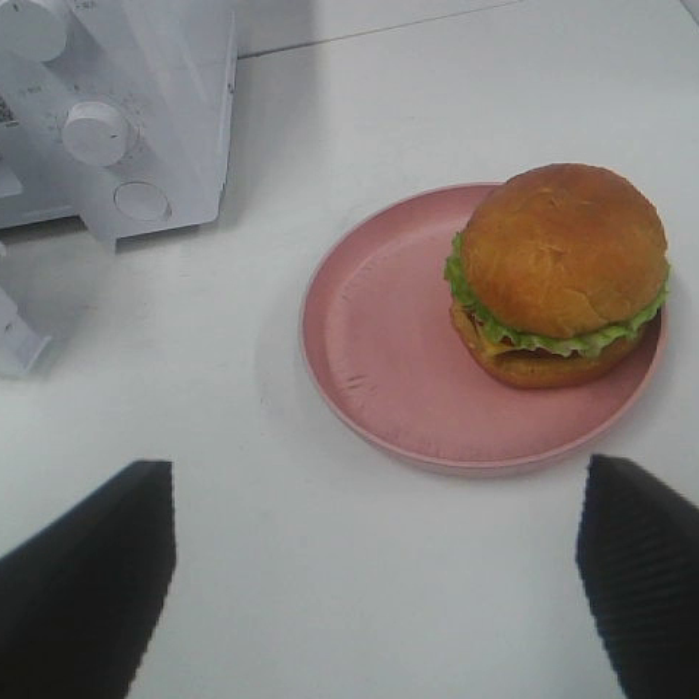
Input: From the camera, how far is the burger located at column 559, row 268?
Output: 13.8 inches
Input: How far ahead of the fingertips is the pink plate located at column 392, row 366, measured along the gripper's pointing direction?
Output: 11.4 inches
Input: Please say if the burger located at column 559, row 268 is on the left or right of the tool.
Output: right
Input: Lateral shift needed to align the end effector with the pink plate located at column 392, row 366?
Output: 0.6 inches to the right
